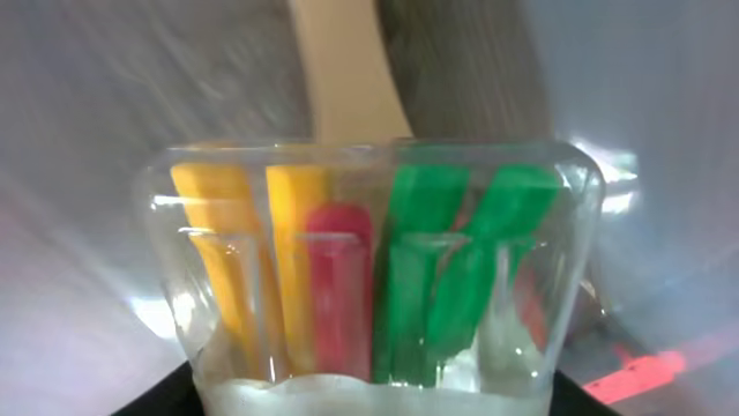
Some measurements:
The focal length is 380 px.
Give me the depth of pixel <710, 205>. about 13.4 cm
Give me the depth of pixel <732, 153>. about 12.6 cm
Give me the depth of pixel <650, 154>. about 12.5 cm
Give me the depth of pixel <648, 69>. about 11.3 cm
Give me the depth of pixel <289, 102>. about 11.4 cm
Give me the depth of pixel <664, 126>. about 12.1 cm
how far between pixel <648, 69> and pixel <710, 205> about 6.0 cm
